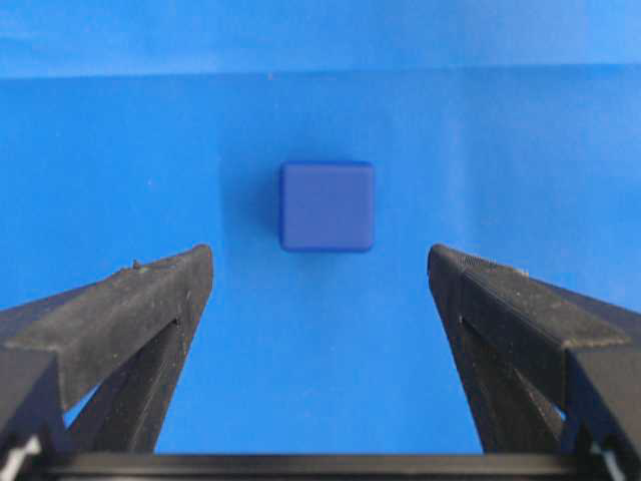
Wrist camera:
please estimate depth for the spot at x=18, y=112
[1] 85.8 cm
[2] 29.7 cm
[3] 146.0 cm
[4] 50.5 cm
2
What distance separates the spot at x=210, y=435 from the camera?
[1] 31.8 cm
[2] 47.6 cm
1
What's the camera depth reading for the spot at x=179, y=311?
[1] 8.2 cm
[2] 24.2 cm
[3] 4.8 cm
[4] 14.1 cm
4
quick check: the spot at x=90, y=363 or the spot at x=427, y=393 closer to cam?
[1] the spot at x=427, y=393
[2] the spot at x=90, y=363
2
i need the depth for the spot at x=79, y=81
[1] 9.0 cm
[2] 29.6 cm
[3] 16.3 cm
2
